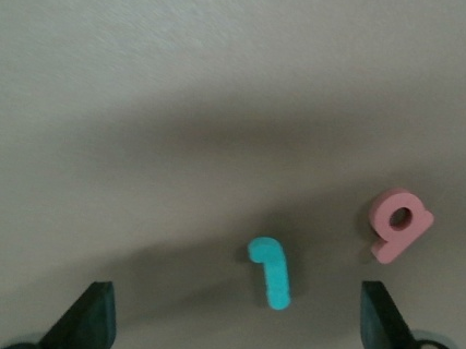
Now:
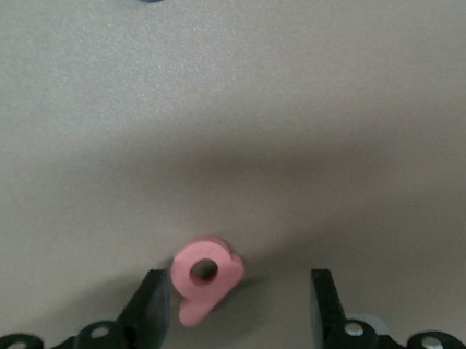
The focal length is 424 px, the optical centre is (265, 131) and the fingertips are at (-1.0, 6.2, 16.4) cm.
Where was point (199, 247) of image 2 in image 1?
[399, 196]
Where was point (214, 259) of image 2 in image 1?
[411, 208]
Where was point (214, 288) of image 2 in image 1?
[407, 234]
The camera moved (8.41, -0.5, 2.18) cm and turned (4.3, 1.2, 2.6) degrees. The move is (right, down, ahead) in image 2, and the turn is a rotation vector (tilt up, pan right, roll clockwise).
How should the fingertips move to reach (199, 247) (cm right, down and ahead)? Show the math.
Match in image 1: (399, 196)
Lens distortion: small
Corrected for the turn = (399, 196) rotated by (-4.3, -1.2, -2.6) degrees = (395, 222)
Shift in x = 395 - 199 = 196 px
Pixels from centre = 395 - 265 = 130 px
Depth = (focal length * move right - pixels from centre * move ahead) / shift = (424 * 8.41 - 130 * 2.18) / 196 = (3565.84 - 283.4) / 196 = 3282.44 / 196 = 16.7 cm
Right of the camera = (x - centre x) * depth / focal length = (199 - 265) * 16.7 / 424 = -2.6 cm
Down from the camera = (y - centre y) * depth / focal length = (247 - 131) * 16.7 / 424 = 4.6 cm
From the fingertips = (right, down, depth) - fingertips = (-2.6, 4.6, 16.7) - (-1.0, 6.2, 16.4) = (-1.6, -1.6, 0.3) cm
Between the fingers? maybe
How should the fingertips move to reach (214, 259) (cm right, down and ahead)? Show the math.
Match in image 1: (411, 208)
Lens distortion: small
Corrected for the turn = (411, 208) rotated by (-4.3, -1.2, -2.6) degrees = (407, 234)
Shift in x = 407 - 214 = 193 px
Pixels from centre = 407 - 265 = 142 px
Depth = (focal length * move right - pixels from centre * move ahead) / shift = (424 * 8.41 - 142 * 2.18) / 193 = (3565.84 - 309.56) / 193 = 3256.28 / 193 = 16.9 cm
Right of the camera = (x - centre x) * depth / focal length = (214 - 265) * 16.9 / 424 = -2.0 cm
Down from the camera = (y - centre y) * depth / focal length = (259 - 131) * 16.9 / 424 = 5.1 cm
From the fingertips = (right, down, depth) - fingertips = (-2.0, 5.1, 16.9) - (-1.0, 6.2, 16.4) = (-1.0, -1.1, 0.5) cm
Between the fingers? maybe
